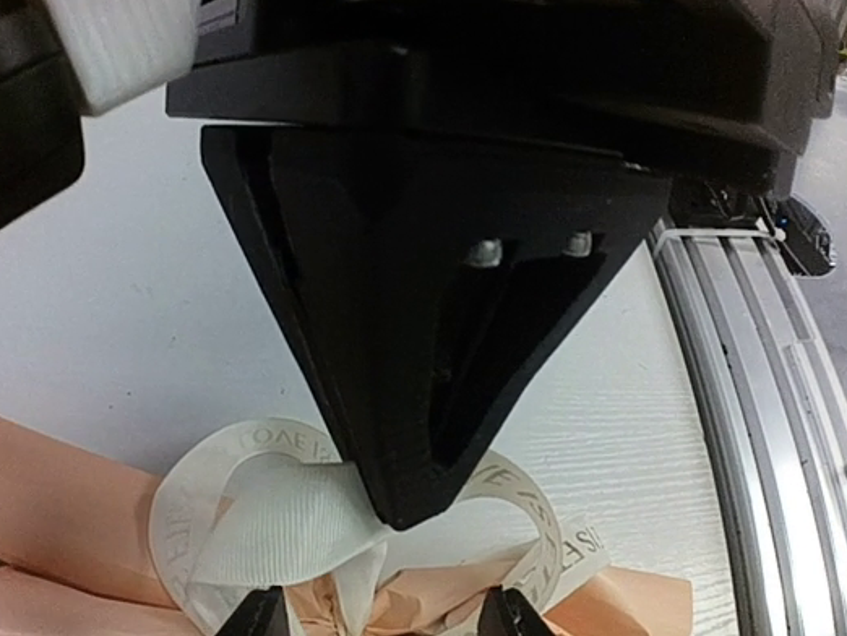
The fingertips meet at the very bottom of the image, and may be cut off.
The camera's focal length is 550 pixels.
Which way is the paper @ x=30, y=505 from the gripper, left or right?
left

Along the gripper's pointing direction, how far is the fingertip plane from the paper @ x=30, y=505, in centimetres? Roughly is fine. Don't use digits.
six centimetres

